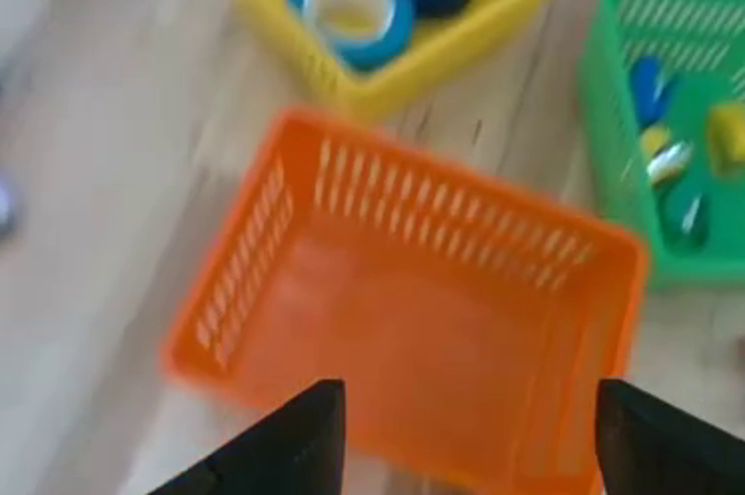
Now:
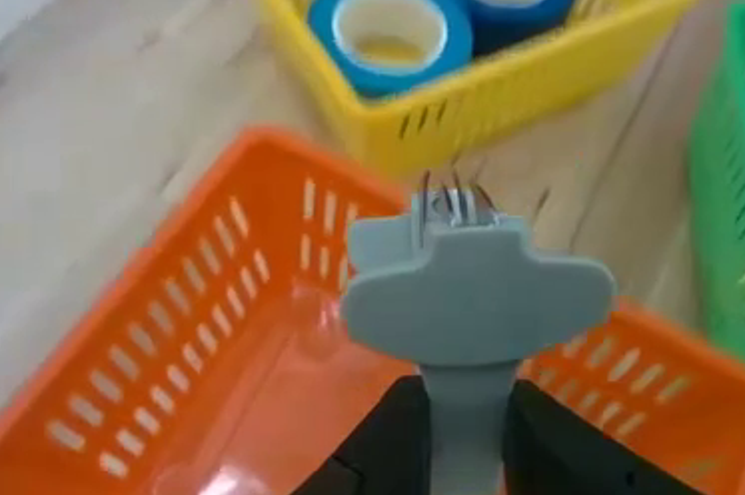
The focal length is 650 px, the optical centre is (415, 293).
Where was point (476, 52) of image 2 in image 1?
[417, 17]
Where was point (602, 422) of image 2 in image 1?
[539, 284]
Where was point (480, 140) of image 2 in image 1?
[426, 88]
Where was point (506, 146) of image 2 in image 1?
[445, 89]
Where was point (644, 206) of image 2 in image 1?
[551, 125]
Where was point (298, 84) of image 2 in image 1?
[277, 55]
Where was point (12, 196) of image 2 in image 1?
[76, 174]
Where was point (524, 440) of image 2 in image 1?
on the gripper
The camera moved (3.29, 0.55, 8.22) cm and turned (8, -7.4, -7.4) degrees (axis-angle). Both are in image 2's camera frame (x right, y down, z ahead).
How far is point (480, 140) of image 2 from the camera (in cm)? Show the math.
Same point in image 1: (426, 88)
Lens distortion: small
Corrected for the turn = (426, 88) rotated by (-8, 7.4, 7.4) degrees = (529, 190)
Shift in y = 190 − 140 = 50 px
Pixels from centre = 190 − 293 = -103 px
Depth = (focal length × move down − pixels from centre × move ahead) ÷ shift = (650 × 0.55 − (-103) × 8.22) ÷ 50 = (357.5 − (-846.66)) ÷ 50 = 1204.16 ÷ 50 = 24.1 cm
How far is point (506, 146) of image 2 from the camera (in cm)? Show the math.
Same point in image 1: (445, 89)
Lens distortion: small
Corrected for the turn = (445, 89) rotated by (-8, 7.4, 7.4) degrees = (548, 193)
Shift in y = 193 − 146 = 47 px
Pixels from centre = 193 − 293 = -100 px
Depth = (focal length × move down − pixels from centre × move ahead) ÷ shift = (650 × 0.55 − (-100) × 8.22) ÷ 47 = (357.5 − (-822)) ÷ 47 = 1179.5 ÷ 47 = 25.1 cm
